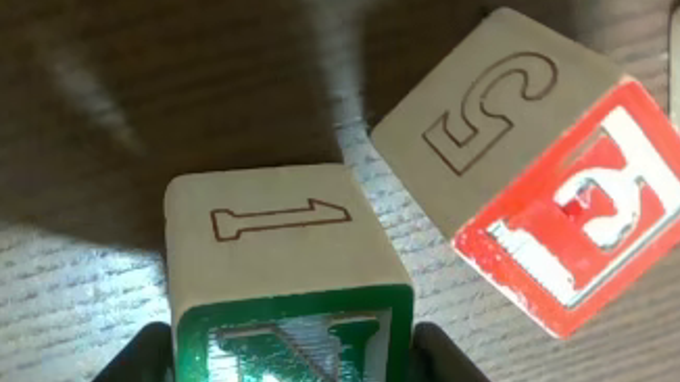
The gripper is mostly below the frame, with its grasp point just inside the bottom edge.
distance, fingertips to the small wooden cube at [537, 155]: 1.8 in.
